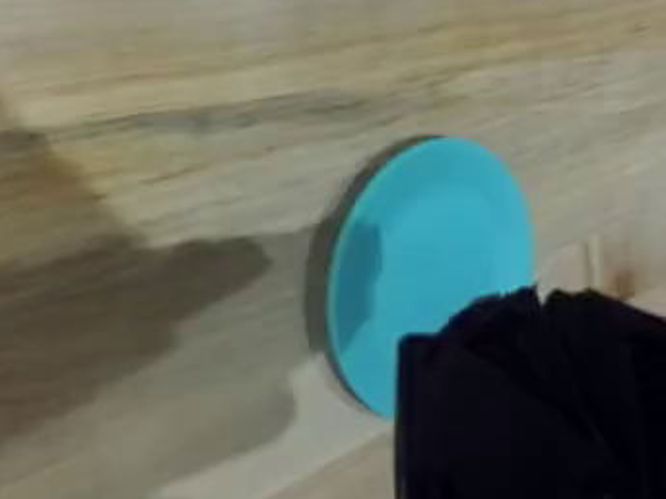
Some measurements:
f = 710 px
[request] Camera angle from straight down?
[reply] 39°
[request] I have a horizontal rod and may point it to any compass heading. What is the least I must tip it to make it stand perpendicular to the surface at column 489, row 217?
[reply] 83°
